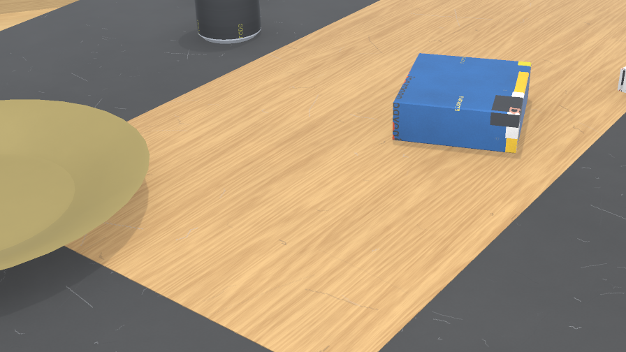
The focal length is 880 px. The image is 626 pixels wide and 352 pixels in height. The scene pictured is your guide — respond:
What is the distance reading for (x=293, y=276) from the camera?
0.429 metres

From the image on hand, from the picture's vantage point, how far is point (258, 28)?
2.358 ft

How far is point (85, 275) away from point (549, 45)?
0.418 metres

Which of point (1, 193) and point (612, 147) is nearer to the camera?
point (1, 193)

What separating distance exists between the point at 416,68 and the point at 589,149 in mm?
125

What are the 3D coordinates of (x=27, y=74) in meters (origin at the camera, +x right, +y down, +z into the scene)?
(-0.217, -0.077, 0.667)

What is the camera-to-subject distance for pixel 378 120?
579 mm

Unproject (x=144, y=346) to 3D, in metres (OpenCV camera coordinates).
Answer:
(-0.074, 0.075, 0.387)

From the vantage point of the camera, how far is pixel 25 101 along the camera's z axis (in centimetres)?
57.0

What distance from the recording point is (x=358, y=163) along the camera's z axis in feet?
1.733

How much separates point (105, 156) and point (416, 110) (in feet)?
0.623

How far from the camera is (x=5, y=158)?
53.8 centimetres

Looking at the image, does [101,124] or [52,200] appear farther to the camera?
[101,124]

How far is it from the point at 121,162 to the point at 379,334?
198mm

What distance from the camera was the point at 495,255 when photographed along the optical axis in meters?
0.441

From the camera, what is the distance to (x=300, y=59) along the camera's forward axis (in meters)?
0.676

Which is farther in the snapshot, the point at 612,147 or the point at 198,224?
the point at 612,147

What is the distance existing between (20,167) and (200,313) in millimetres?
186

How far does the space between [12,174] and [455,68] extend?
28.9 cm

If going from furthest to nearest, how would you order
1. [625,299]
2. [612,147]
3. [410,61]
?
[410,61]
[612,147]
[625,299]

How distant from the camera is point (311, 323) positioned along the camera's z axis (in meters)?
0.398

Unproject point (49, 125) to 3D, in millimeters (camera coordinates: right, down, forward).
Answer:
(-167, -32, 555)

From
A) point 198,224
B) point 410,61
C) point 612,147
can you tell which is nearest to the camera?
point 198,224
